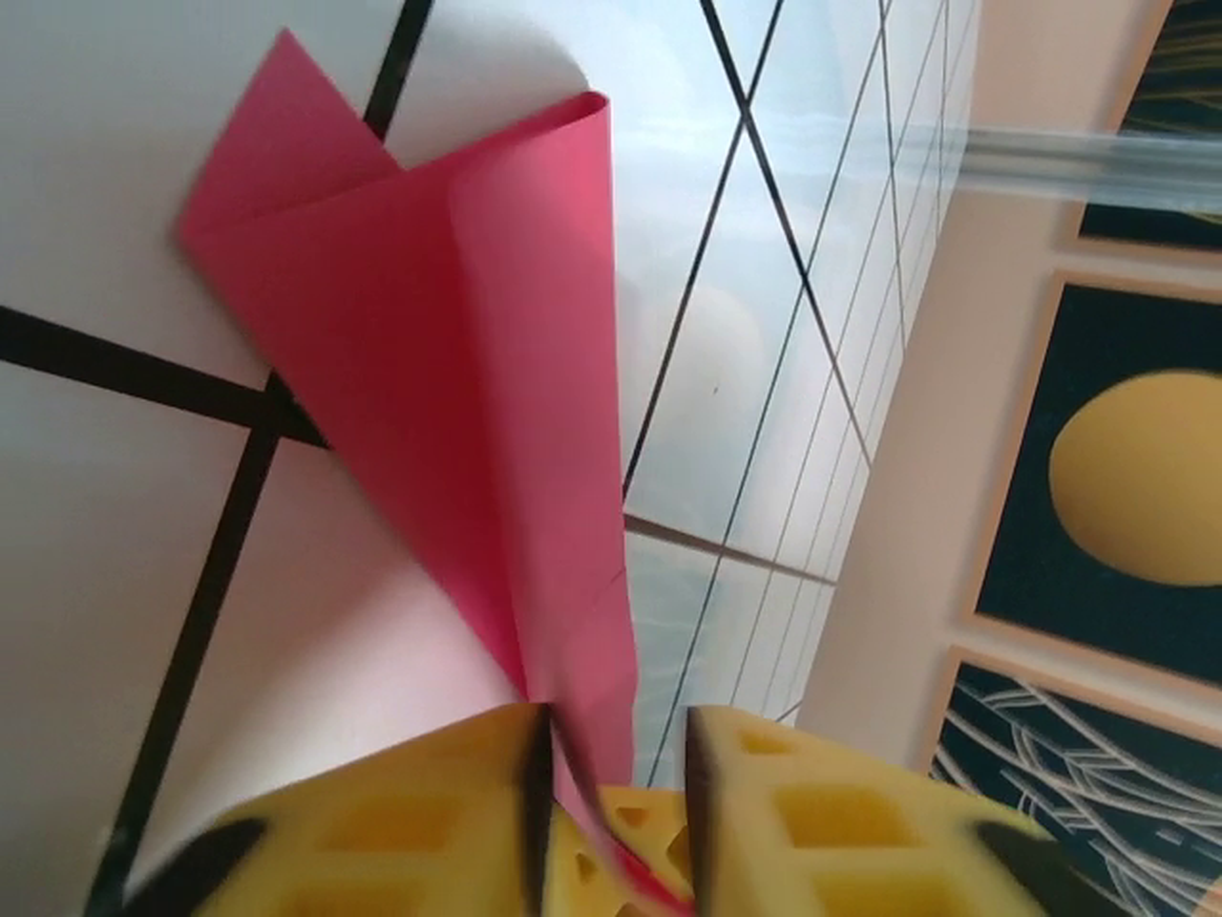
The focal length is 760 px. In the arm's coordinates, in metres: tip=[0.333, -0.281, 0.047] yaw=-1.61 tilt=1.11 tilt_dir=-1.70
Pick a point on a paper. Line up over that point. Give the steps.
Paper: pixel (478, 344)
Going straight down, the gripper lands at: (387, 641)
Offset right in the image ~ 0.020 m
Offset up in the image ~ 0.039 m
Image right, in the arm's axes = (cos(yaw), sin(yaw)) = (cos(-1.61), sin(-1.61)) = (-0.039, -0.999)
Image up, in the arm's axes = (-sin(yaw), cos(yaw)) = (0.999, -0.039)
Move = offset right * image right + offset up * image up = 0.020 * (-0.039, -0.999) + 0.039 * (0.999, -0.039) = (0.038, -0.022) m
New position = tip + move = (0.333, -0.281) + (0.038, -0.022) = (0.371, -0.303) m
Length of the move = sqrt(0.038**2 + (-0.022)**2) = 0.044 m
Lined up before moving (within 0.02 m)? 0.044 >= 0.02, so no
